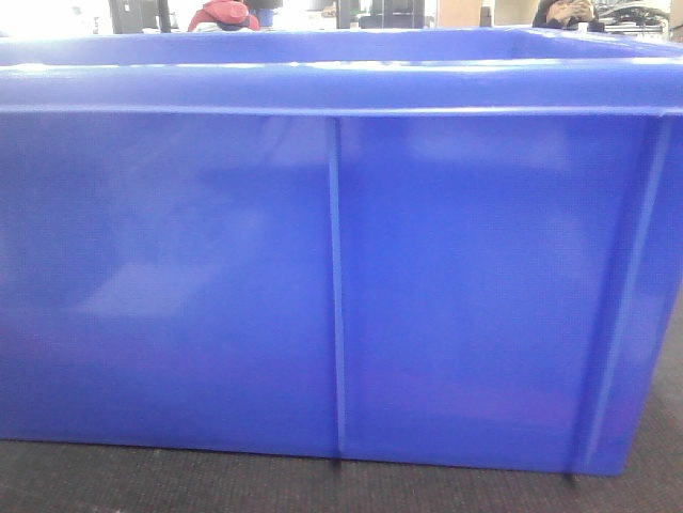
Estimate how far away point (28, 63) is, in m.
0.497
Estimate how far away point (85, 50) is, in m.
0.496
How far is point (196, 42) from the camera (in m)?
0.484
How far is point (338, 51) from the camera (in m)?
0.476
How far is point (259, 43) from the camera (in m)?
0.479
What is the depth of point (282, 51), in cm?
48.1
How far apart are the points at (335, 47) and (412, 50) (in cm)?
6.9
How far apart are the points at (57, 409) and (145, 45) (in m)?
0.369
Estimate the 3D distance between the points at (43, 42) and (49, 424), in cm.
40.6
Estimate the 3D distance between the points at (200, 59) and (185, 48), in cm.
1.7
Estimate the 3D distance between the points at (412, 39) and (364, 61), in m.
0.046
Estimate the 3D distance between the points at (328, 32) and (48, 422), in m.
0.379
